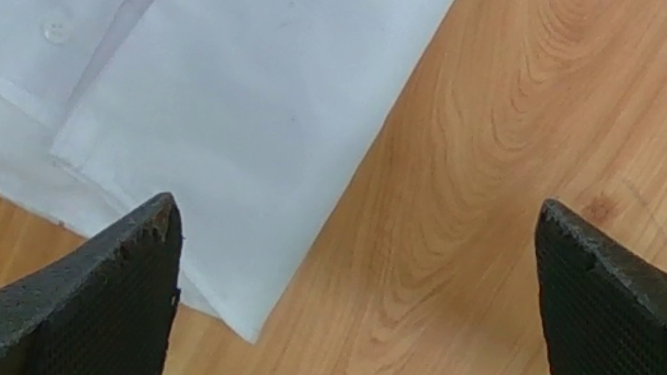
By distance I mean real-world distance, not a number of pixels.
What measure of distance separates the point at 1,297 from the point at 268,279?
217 mm

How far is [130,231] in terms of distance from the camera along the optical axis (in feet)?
0.417

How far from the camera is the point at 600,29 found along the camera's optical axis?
0.330 meters

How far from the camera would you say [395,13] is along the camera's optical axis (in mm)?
302

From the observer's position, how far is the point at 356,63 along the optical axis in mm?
305

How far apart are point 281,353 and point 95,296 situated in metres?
0.260

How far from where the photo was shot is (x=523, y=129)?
1.111 ft

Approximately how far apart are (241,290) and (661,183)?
0.582 feet

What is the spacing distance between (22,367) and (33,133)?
0.278 meters

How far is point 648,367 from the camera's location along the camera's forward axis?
0.299ft

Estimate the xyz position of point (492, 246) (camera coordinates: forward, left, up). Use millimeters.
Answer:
(348, -67, -24)

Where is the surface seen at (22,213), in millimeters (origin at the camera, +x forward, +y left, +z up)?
(350, 129, -10)

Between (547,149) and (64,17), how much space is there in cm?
20.4

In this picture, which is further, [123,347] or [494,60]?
[494,60]

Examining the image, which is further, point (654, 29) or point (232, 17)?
point (654, 29)

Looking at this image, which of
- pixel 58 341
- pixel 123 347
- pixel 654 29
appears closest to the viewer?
pixel 58 341

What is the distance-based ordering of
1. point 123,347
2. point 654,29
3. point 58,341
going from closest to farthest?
point 58,341 → point 123,347 → point 654,29

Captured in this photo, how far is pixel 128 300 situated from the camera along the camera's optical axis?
0.388 feet

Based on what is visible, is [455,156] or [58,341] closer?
[58,341]

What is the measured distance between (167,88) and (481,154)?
129mm

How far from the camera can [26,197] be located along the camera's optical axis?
330mm

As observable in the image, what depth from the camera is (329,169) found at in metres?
0.312

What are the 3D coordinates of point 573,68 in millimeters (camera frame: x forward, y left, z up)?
(334, -98, 49)
